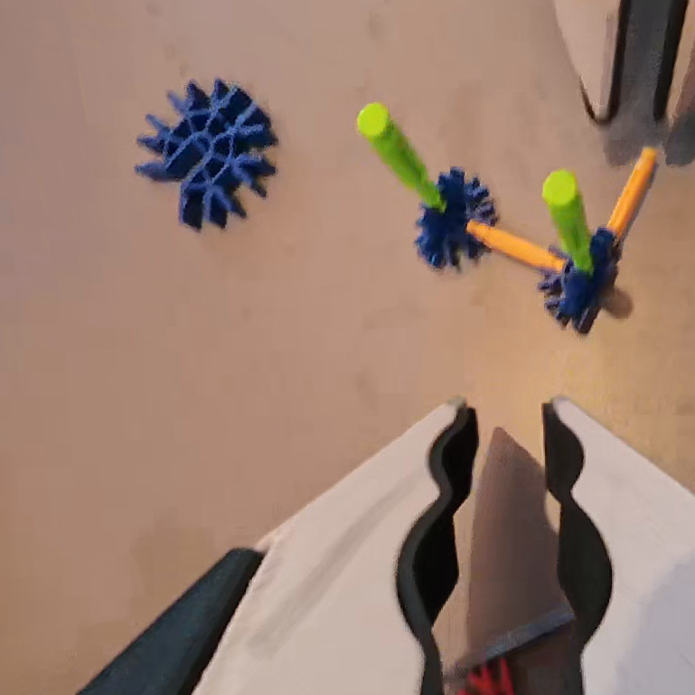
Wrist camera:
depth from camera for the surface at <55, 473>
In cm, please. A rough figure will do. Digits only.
22
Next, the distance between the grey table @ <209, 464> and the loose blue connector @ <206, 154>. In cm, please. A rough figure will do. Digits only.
8
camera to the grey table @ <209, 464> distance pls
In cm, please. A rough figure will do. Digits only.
20
